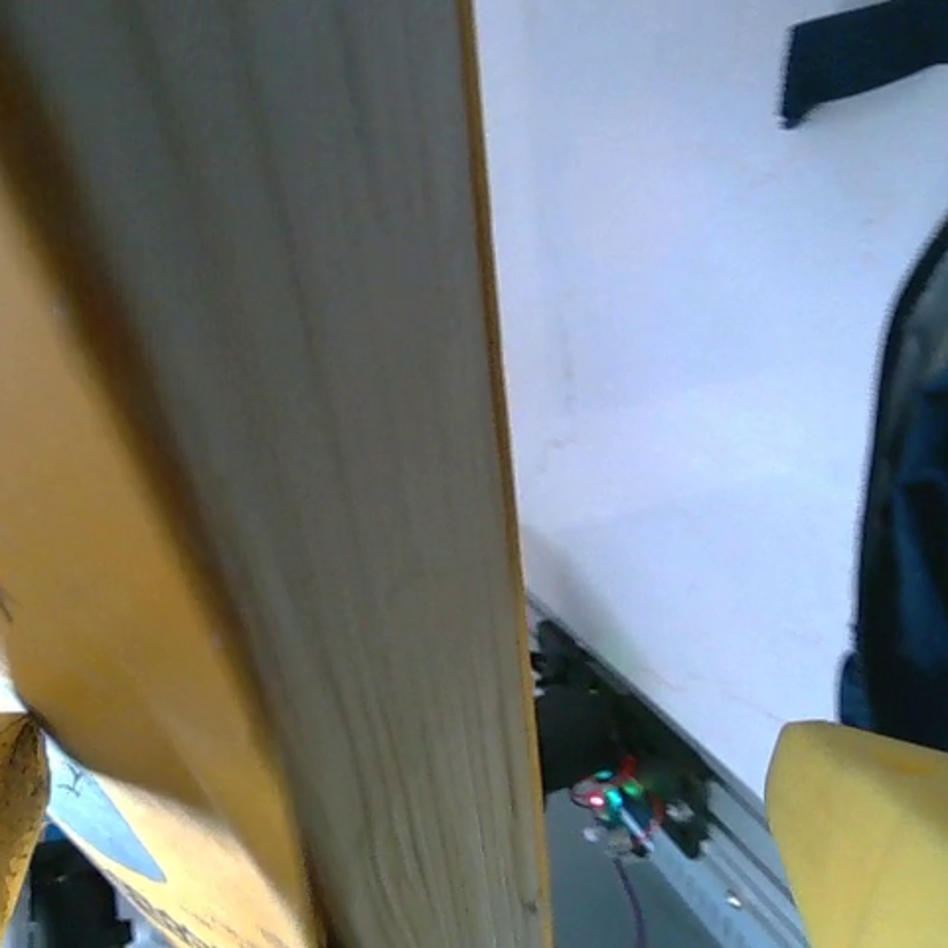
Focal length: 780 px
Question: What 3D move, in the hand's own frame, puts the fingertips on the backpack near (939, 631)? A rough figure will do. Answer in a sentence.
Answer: Go 142mm to the right, 56mm down and 96mm forward.

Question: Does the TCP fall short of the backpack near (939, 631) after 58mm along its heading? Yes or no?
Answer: yes

